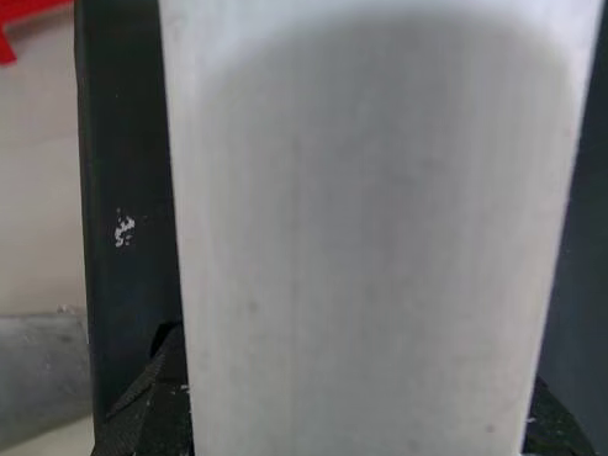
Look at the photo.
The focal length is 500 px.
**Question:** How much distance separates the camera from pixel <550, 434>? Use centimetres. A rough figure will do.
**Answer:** 7 centimetres

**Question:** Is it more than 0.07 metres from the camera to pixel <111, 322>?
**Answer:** yes

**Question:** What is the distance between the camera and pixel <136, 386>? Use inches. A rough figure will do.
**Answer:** 3 inches

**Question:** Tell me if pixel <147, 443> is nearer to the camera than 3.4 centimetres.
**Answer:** no

